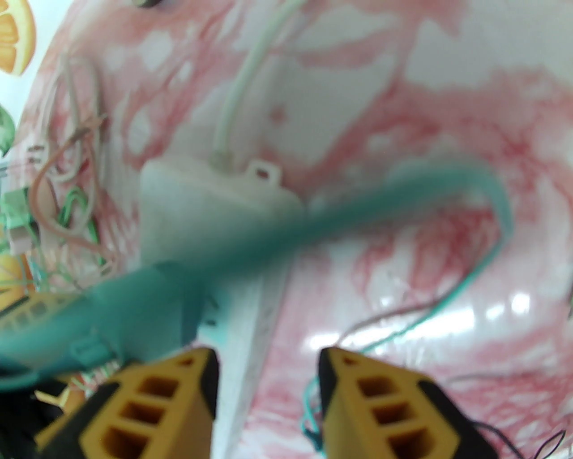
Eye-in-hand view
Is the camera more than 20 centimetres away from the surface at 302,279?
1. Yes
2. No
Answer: 2
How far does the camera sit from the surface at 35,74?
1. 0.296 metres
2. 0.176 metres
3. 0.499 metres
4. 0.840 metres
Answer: 1
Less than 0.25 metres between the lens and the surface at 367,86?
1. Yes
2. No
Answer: 1
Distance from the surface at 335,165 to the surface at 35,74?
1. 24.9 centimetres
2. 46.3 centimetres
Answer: 2
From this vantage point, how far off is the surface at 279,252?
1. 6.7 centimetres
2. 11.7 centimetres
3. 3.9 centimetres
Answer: 2
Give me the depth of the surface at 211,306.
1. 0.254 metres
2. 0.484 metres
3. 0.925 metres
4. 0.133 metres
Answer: 4
